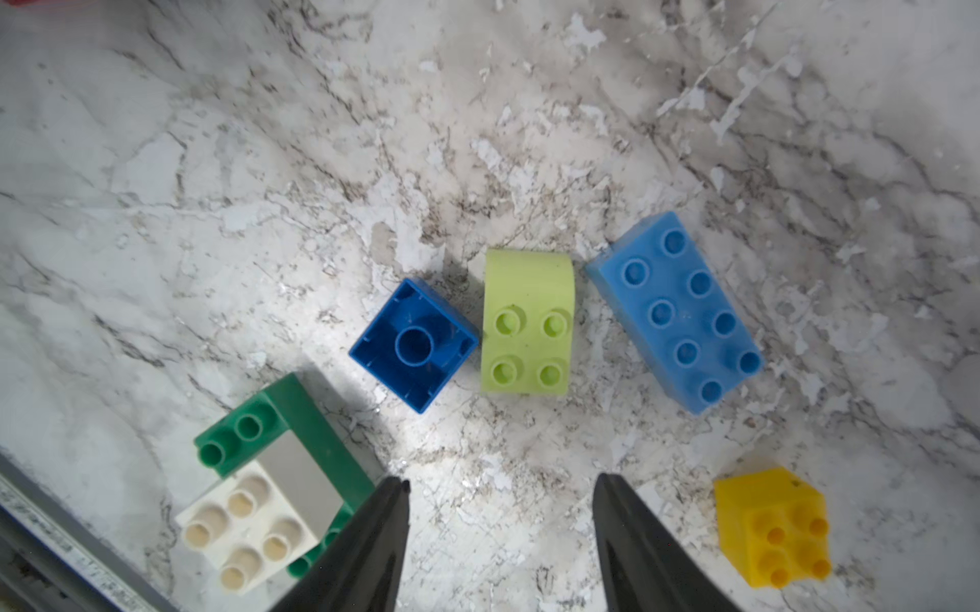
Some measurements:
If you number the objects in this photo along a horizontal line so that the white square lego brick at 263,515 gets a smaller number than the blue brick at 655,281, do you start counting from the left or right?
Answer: left
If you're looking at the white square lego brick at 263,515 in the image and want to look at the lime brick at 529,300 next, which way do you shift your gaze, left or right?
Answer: right
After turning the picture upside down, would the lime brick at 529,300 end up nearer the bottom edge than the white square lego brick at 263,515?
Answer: yes
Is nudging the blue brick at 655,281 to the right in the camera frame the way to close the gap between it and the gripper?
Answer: no
